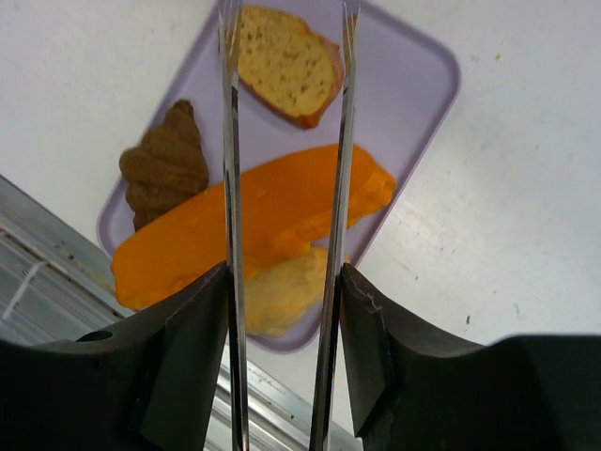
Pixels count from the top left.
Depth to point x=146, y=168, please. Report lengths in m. It's about 0.281 metres away.
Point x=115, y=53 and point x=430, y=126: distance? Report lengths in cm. Around 29.1 centimetres, point to point.
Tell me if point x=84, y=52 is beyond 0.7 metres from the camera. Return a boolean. false
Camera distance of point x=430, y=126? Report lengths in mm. Roughly 325 millimetres from the viewpoint.
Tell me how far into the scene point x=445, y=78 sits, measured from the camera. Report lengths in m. Close to 0.322 metres.
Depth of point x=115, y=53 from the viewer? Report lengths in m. Depth: 0.330 metres.
